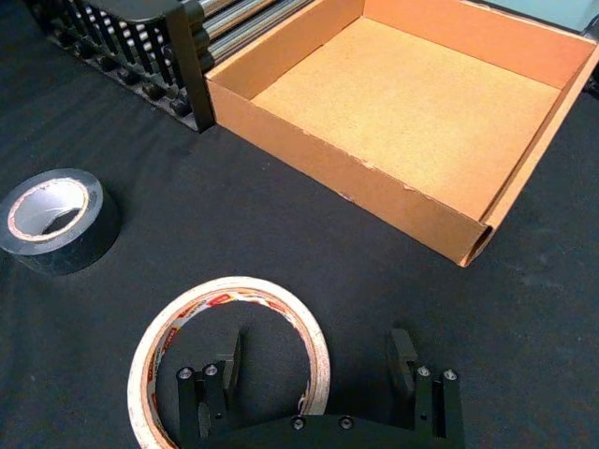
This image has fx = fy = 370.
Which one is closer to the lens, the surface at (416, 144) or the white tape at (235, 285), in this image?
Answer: Looks like the white tape at (235, 285).
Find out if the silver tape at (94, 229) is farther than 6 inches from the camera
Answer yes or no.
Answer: yes
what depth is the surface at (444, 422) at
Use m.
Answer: Maybe 0.141 metres.
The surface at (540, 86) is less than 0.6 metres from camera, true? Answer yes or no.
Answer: yes
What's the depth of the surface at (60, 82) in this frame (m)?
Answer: It's 0.309 metres away.
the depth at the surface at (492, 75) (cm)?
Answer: Estimated at 30.0 centimetres.
